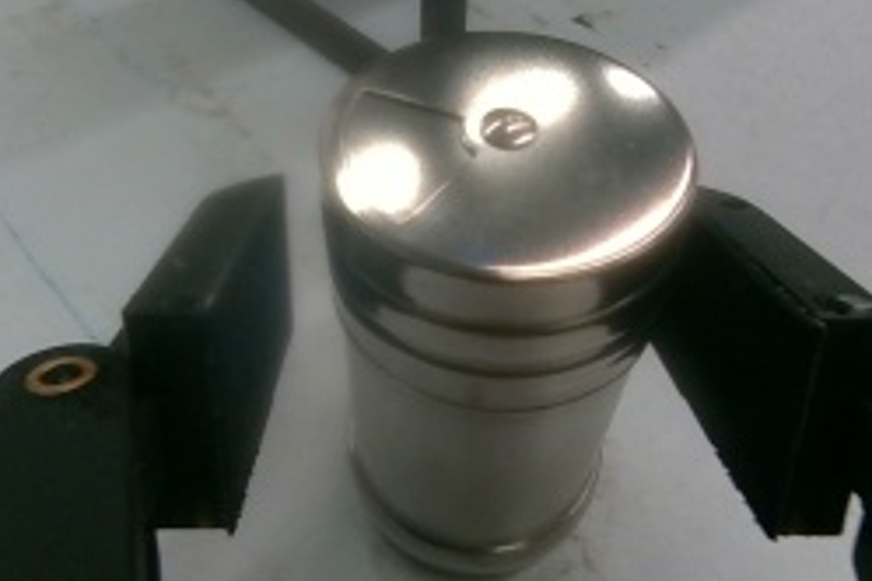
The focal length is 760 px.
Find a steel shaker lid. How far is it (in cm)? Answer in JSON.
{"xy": [513, 148], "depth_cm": 7.1}
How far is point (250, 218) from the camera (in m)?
0.085
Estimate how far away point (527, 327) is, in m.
0.065
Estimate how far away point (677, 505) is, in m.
0.135
